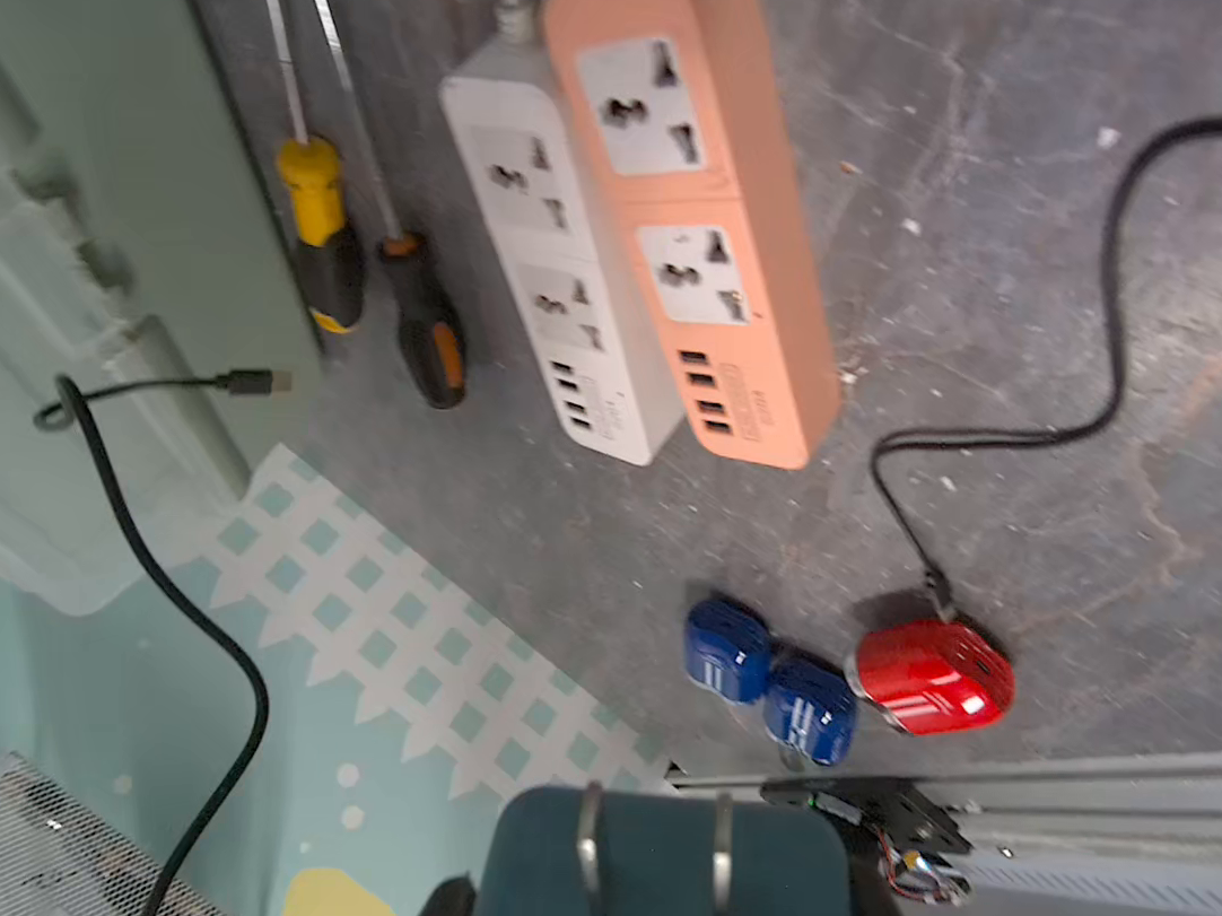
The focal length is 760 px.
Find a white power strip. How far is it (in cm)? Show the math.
Pixel: (588, 324)
Edge pixels: (486, 47), (638, 464)
Size in the image = sqrt((638 - 486)^2 + (464 - 47)^2) = 444 px
Actual size ≈ 15.9 cm
Distance = focal length * actual size / size in the image = 760 * 15.9 / 444 = 27.2 cm
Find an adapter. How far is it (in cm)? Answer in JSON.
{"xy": [656, 23], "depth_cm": 18.8}
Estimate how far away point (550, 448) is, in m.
0.448
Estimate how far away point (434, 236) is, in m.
0.361
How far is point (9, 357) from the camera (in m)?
0.346
